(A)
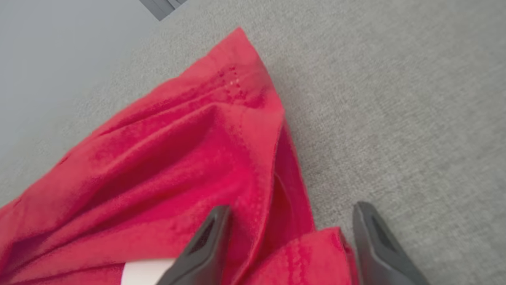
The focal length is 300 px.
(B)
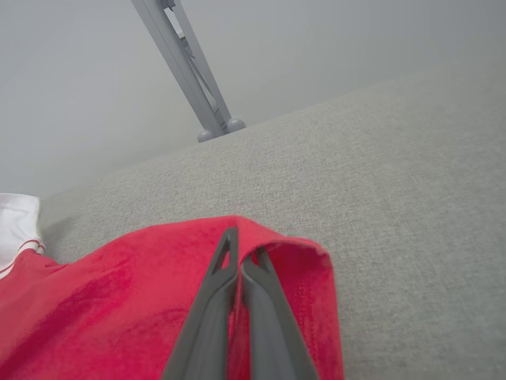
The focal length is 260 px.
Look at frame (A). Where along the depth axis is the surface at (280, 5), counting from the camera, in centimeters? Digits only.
18.5

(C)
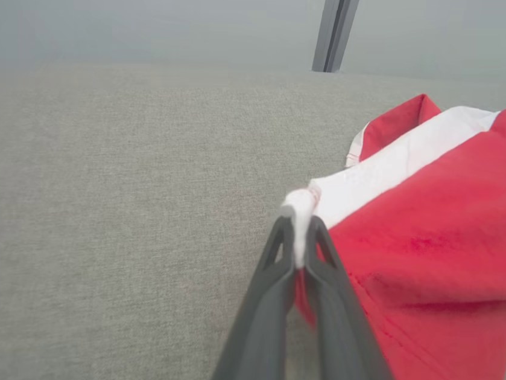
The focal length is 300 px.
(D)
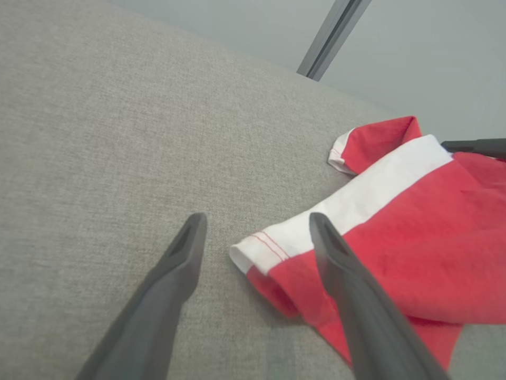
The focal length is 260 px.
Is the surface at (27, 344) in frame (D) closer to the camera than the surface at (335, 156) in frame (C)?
yes

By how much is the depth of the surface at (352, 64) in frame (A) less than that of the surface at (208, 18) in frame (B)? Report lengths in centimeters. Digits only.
31.1

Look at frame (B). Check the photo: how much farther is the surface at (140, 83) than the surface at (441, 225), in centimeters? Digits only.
35.9

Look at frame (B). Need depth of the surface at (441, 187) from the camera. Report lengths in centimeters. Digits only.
16.3

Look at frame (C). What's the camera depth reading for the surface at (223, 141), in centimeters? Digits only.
23.3

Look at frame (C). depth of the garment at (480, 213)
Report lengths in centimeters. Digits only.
13.4

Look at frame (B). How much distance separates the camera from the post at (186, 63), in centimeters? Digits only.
49.0

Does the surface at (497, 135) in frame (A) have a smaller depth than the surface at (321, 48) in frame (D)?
yes

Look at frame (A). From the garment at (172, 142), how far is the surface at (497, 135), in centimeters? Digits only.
11.2

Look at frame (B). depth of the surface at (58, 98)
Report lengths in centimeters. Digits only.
51.2

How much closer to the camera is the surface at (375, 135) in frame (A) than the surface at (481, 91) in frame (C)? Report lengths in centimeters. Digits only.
25.0

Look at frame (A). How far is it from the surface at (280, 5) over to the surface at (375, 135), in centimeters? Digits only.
11.5

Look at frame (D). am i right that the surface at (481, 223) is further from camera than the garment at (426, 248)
yes

